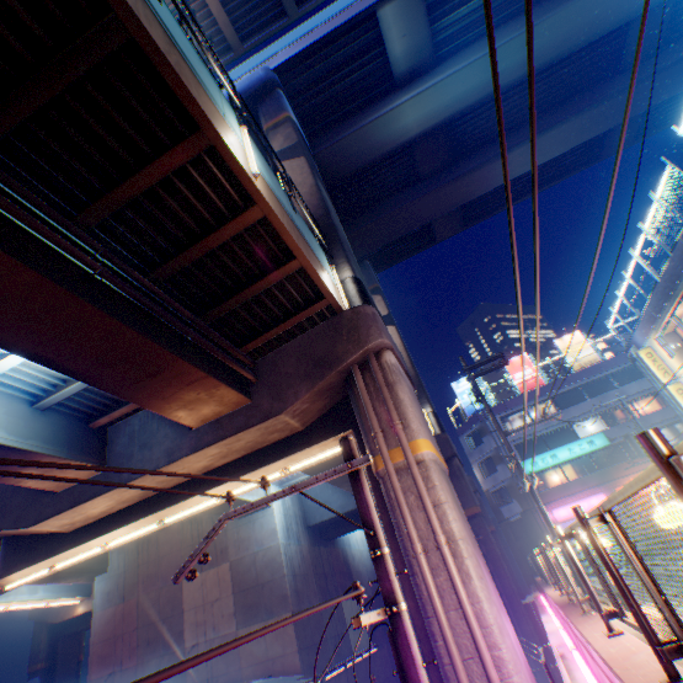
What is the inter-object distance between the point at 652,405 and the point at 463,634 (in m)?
38.5

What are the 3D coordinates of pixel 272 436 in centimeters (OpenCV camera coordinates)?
(-208, 287, 1174)

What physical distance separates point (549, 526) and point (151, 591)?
2028cm

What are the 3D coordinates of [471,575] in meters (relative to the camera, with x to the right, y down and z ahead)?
(2.68, 4.83, 8.00)

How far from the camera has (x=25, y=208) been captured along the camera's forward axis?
6722mm

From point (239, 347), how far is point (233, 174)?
5.11 m

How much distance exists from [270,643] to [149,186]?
19527 mm

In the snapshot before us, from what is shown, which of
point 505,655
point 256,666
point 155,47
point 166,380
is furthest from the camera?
point 256,666

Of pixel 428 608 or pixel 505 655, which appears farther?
pixel 428 608

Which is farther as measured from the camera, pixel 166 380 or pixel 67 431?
pixel 67 431

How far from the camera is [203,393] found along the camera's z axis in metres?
10.4

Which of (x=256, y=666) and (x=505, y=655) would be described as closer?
(x=505, y=655)

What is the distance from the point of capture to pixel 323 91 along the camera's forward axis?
22550mm

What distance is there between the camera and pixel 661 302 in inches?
914

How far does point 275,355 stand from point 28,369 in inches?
250

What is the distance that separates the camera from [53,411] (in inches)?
452

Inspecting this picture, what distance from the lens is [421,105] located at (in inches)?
901

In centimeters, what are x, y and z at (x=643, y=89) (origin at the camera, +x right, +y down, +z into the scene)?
(1933, -1614, 2603)

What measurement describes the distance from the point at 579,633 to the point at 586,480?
3519cm

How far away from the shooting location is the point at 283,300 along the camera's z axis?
10.9 meters

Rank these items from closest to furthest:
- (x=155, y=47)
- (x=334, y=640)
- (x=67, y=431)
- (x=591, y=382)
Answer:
(x=155, y=47) → (x=67, y=431) → (x=334, y=640) → (x=591, y=382)

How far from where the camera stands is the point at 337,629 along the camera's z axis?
20.9 metres

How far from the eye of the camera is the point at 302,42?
2094 cm
